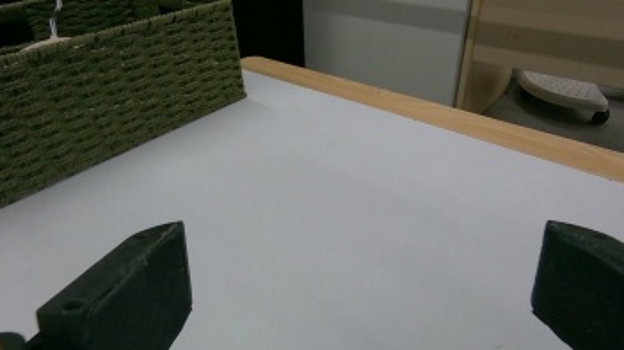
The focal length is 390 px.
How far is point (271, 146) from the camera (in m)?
0.418
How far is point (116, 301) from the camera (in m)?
0.066
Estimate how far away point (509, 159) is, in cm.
37.4
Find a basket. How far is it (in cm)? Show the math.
Position in the image: (59, 103)
Edges: (58, 44), (109, 157)
Size in pixels = √((109 − 58)² + (157 − 44)²) = 124 px
Physical size ≈ 11.4 cm
Distance from the camera = focal length × physical size ÷ size in pixels = 390 × 11.4 ÷ 124 = 35.9 cm
